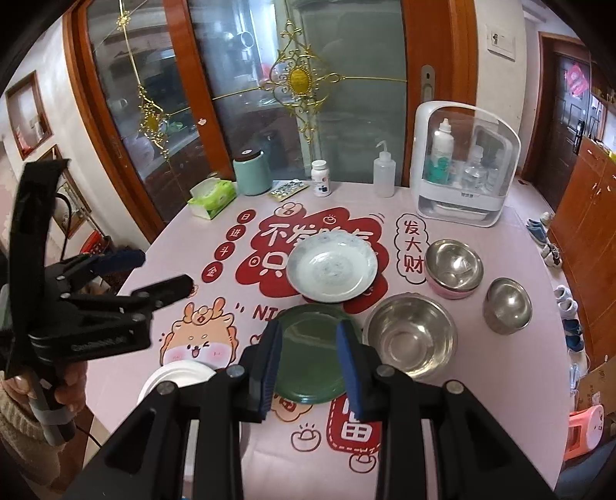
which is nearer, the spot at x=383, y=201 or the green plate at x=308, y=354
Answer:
The green plate at x=308, y=354.
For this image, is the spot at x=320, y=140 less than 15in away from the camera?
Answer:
Nope.
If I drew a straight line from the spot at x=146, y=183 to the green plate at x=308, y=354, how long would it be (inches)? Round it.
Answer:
Approx. 50in.
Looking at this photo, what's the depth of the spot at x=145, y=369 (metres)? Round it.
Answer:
Approx. 0.37m.
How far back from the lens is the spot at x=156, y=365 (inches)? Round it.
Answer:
Approx. 15in.
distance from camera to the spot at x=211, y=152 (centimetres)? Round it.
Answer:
Approx. 73cm.
